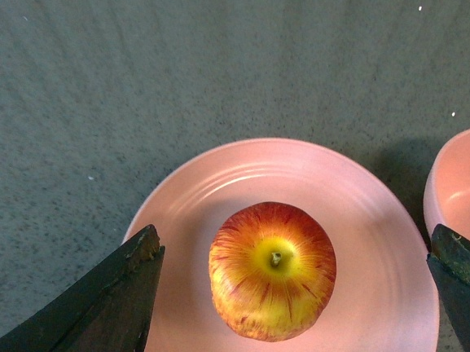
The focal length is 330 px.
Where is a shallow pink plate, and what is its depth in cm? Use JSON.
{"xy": [383, 307], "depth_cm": 20.8}
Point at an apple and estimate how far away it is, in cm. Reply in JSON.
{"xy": [272, 262], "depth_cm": 16.3}
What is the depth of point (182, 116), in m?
0.306
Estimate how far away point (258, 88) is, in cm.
33.5
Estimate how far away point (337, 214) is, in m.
0.245
